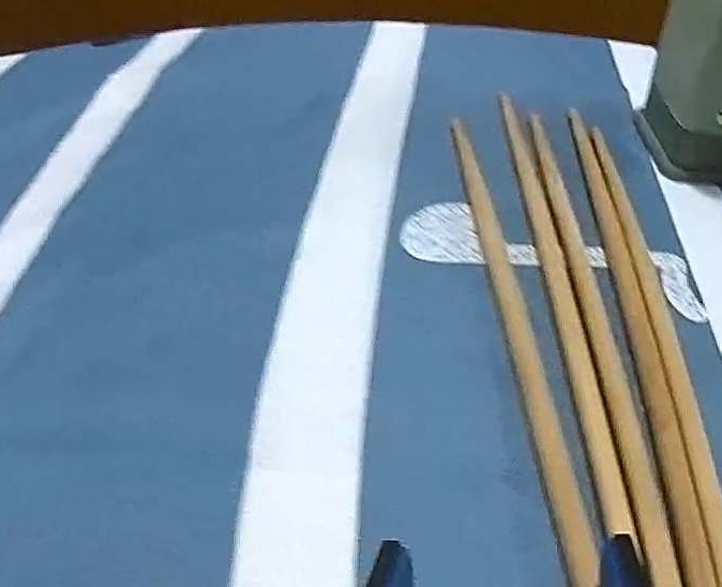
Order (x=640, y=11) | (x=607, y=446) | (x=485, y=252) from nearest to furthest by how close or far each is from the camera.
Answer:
(x=607, y=446) < (x=485, y=252) < (x=640, y=11)

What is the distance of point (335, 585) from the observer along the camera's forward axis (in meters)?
0.137

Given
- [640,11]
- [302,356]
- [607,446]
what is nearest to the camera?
[607,446]

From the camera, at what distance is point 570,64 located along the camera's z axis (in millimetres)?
325

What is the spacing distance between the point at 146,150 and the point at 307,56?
105mm

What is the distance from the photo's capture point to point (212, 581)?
0.139 metres

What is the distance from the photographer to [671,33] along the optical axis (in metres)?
0.239

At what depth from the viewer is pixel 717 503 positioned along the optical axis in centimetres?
13.7

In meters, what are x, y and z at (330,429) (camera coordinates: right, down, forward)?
(-0.008, 0.034, 0.168)

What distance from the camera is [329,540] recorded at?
0.145 m

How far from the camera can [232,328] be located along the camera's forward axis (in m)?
0.195

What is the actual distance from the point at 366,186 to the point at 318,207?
0.021 m

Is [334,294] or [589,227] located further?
[589,227]

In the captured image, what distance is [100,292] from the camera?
0.693 feet

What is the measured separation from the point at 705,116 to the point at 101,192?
24.1cm

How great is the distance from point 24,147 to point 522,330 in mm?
255

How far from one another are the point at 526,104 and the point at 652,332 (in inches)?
5.84

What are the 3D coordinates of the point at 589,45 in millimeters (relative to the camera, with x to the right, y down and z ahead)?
(123, -146, 345)

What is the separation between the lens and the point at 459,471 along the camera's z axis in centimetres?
15.6

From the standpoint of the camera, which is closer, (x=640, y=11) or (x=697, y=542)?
(x=697, y=542)

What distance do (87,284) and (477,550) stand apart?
0.155 m

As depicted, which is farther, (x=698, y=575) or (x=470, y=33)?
(x=470, y=33)

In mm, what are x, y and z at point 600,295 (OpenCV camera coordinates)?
(75, 0, 199)
